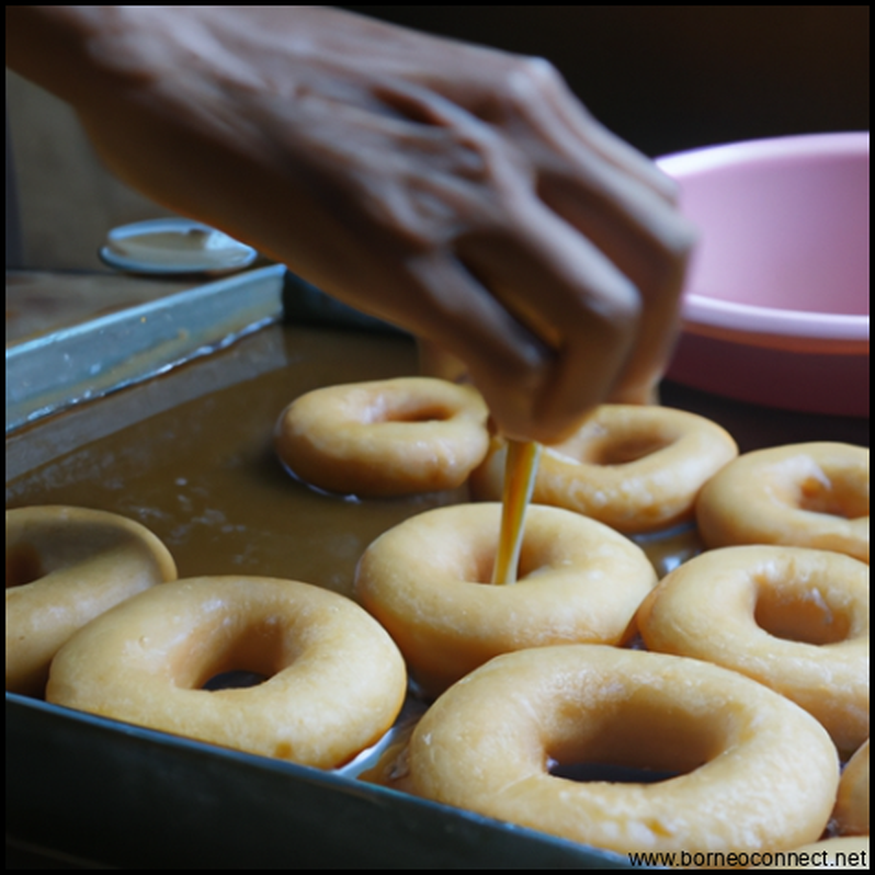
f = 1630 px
I need the length of the pale raw donut at (638,730). I need it in centimetres. Digits only.
9

